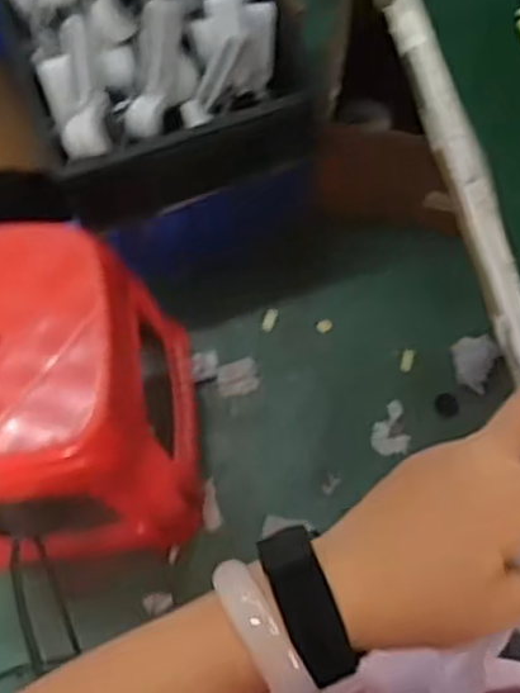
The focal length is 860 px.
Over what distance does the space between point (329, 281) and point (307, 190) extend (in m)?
0.162

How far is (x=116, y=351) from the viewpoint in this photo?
98.9cm

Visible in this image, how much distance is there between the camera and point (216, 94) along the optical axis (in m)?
1.121

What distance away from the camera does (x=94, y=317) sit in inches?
37.63

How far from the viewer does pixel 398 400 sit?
1.436 meters

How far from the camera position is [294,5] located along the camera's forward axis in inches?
48.95

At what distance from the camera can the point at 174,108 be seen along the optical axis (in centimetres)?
113.5

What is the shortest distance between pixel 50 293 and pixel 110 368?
10.7 centimetres

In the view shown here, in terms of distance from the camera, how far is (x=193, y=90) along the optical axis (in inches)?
44.63

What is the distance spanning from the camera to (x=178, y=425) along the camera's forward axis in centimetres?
127.6

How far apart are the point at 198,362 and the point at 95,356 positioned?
20.14 inches

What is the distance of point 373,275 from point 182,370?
369 mm

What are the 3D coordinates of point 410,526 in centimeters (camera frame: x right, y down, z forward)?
(5.7, 6.9, 32.8)

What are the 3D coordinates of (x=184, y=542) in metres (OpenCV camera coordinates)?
(-0.120, 0.311, 1.359)

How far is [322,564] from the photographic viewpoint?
13.25 inches

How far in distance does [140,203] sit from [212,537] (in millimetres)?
540

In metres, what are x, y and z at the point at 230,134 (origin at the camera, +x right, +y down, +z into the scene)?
(-0.045, -0.317, 1.292)
